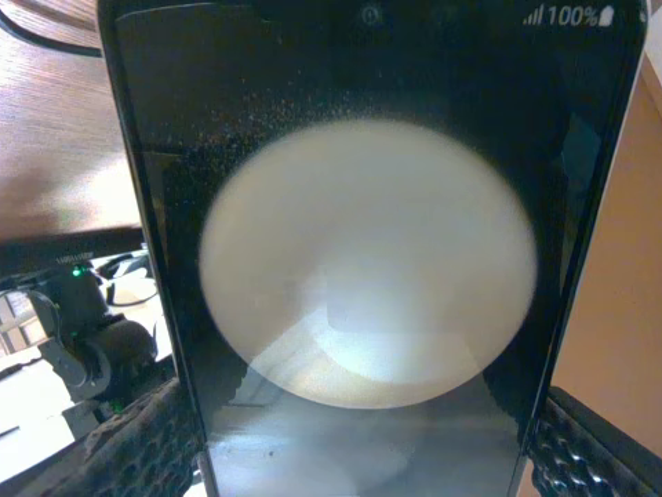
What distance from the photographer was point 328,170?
6.6 centimetres

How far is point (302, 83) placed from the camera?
62 mm

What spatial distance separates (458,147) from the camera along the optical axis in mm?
63

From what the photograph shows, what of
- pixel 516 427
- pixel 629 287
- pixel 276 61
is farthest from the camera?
pixel 629 287

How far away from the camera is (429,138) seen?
0.06 m

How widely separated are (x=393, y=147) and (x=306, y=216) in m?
0.02

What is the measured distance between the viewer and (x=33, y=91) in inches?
9.24

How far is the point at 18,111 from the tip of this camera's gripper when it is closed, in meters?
0.25

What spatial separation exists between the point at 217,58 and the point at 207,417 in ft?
0.22

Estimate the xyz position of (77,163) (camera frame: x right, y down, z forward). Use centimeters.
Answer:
(-17.8, -6.0, 33.2)

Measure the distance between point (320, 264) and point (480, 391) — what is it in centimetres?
4.0

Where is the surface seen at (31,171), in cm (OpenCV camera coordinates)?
(-20.0, -5.1, 31.7)

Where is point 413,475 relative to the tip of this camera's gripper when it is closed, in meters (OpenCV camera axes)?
(0.010, 0.016, 0.001)

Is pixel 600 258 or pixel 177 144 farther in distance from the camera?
pixel 600 258

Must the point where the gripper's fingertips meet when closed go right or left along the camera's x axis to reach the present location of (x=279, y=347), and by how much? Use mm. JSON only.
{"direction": "left", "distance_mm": 17}

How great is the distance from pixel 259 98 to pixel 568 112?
0.04 m

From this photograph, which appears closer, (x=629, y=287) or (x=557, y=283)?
(x=557, y=283)

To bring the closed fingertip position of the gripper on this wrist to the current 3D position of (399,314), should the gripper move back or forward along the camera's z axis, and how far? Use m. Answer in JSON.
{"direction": "back", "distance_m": 0.020}

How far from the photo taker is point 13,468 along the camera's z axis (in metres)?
0.53

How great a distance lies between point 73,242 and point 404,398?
49.4cm

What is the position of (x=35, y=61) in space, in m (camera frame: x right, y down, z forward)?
(-0.133, -0.085, 0.214)

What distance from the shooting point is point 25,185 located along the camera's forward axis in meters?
0.33

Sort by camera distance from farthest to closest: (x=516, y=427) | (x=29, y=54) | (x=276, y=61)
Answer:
(x=29, y=54), (x=516, y=427), (x=276, y=61)

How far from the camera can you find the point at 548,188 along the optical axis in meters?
0.06

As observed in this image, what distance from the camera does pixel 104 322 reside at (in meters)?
0.50

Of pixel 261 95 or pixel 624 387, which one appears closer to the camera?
pixel 261 95

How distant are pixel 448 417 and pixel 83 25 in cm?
21.9
